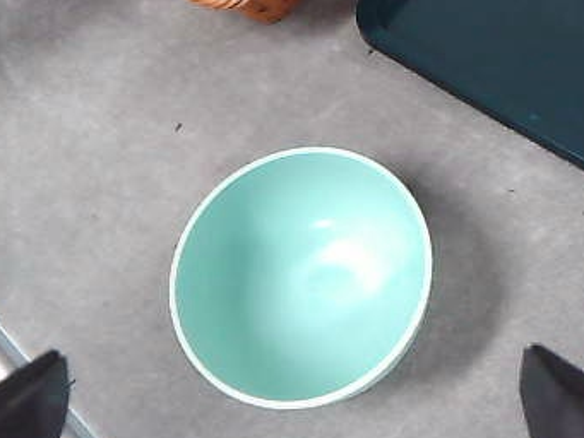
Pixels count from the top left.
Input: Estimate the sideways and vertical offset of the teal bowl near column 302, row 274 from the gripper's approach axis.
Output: right 0.4 cm, down 11.4 cm
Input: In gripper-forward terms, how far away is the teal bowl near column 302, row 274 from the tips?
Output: around 25.0 cm
